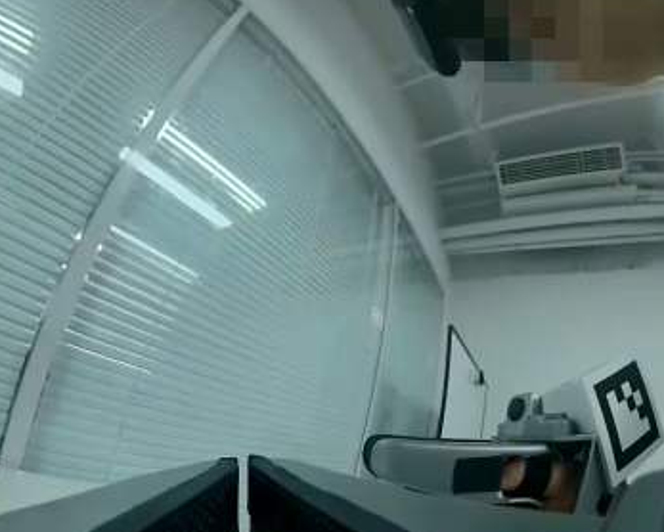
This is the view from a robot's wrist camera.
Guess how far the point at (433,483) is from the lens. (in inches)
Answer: about 6.1 inches
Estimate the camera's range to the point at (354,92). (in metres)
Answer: about 1.349 metres
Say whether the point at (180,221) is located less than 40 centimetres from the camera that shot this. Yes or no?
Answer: no
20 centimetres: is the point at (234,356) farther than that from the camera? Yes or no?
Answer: yes
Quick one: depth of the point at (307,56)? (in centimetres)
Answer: about 103.6 centimetres
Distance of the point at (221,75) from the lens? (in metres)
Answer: about 0.675 metres
